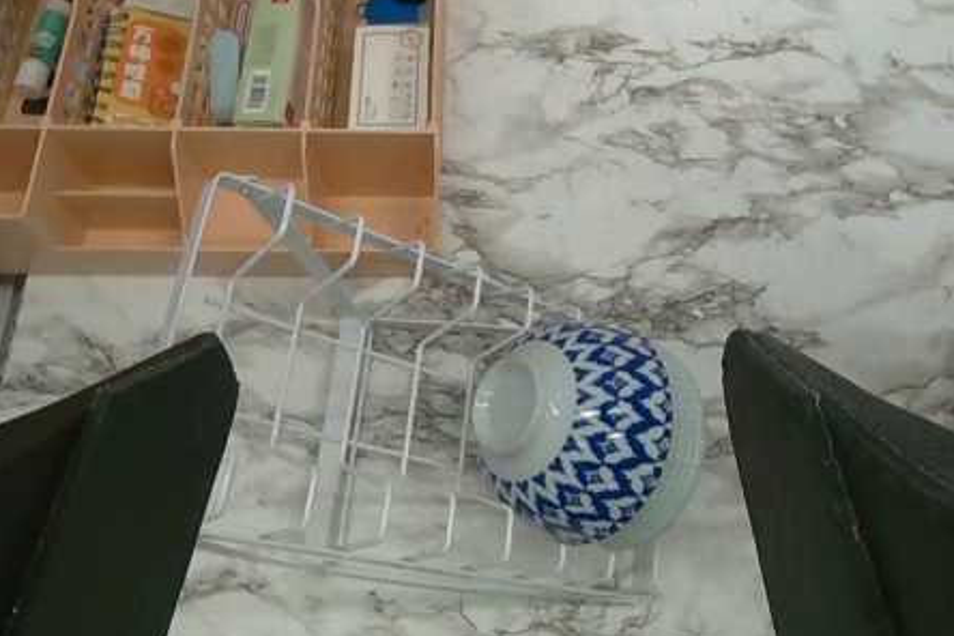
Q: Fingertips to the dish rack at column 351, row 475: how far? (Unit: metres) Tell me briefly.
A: Around 0.407 metres, I'd say.
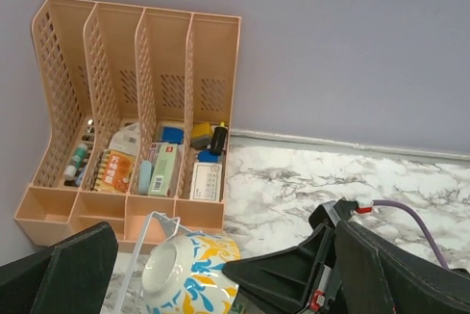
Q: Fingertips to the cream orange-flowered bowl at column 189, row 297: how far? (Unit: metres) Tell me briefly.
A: Around 0.217 metres, I'd say.
